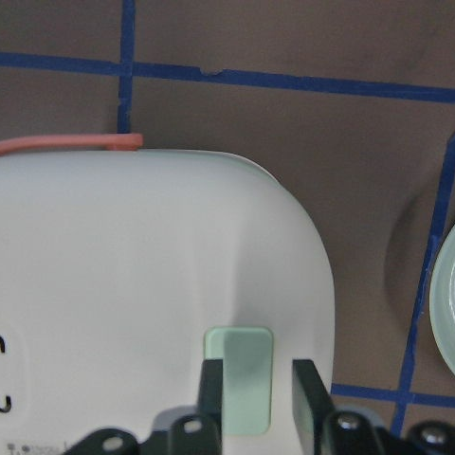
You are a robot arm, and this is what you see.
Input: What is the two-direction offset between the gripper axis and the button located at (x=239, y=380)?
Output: 0.3 in to the left, then 0.1 in up
